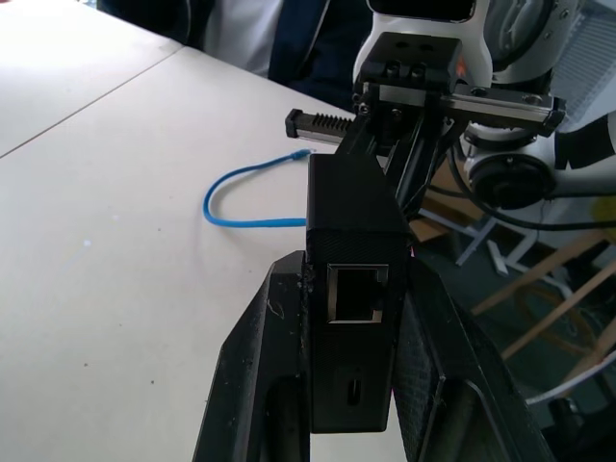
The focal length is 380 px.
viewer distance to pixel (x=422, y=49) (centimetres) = 15.6
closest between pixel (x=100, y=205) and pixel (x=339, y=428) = pixel (x=339, y=428)
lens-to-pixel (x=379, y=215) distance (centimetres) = 8.0
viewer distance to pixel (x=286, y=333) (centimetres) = 6.4
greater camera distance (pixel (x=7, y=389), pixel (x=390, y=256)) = pixel (x=7, y=389)
